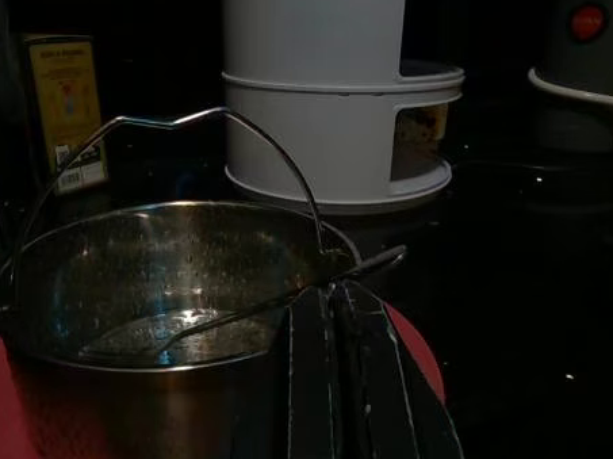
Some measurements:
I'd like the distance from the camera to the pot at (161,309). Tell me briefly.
Somewhere near 28.2 cm.

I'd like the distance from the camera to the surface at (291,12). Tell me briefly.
Somewhere near 44.0 cm.

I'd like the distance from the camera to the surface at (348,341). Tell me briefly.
Somewhere near 8.6 cm.

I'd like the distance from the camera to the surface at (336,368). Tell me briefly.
Somewhere near 8.0 cm.

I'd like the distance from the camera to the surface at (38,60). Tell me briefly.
Somewhere near 47.0 cm.

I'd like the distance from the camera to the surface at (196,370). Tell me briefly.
Somewhere near 15.8 cm.

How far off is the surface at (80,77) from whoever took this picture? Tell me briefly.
I'd say 50.5 cm.

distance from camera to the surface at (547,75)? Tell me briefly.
Estimated at 70.5 cm.

